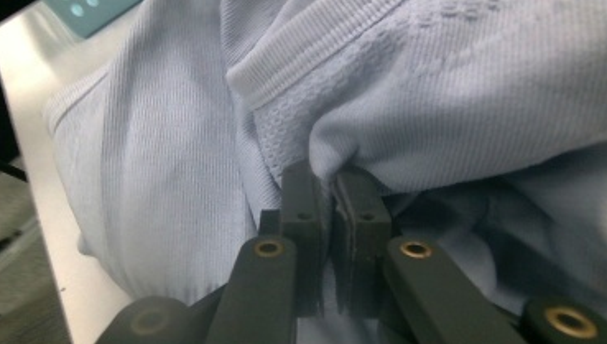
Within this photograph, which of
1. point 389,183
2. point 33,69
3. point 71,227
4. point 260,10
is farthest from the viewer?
point 33,69

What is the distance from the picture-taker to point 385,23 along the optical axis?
0.09 meters

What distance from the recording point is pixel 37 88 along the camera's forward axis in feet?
0.95

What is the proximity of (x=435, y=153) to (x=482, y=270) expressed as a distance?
39 mm

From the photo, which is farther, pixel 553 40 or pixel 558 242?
pixel 558 242

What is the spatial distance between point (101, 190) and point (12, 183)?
1.77 m

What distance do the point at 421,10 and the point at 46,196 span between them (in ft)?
0.76

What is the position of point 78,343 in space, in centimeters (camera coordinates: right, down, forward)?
(-10.0, 7.6, 15.4)

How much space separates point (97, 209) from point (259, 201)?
0.08 m

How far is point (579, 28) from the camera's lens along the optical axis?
0.248ft

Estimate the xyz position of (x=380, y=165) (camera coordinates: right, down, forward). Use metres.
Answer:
(0.021, -0.002, 0.097)

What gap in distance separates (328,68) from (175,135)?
0.08 m

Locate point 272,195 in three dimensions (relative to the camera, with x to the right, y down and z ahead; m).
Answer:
(-0.010, 0.007, 0.115)

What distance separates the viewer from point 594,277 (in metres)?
0.09

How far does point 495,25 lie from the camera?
0.08 m

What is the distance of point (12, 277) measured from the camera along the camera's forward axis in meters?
1.18

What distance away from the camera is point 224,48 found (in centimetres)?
13.9

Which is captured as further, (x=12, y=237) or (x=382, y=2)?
(x=12, y=237)

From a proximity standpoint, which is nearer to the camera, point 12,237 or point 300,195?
point 300,195

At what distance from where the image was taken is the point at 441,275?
6.4 cm

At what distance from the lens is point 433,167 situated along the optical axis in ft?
0.30

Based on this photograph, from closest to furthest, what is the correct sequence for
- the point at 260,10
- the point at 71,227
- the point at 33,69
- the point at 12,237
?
the point at 260,10, the point at 71,227, the point at 33,69, the point at 12,237
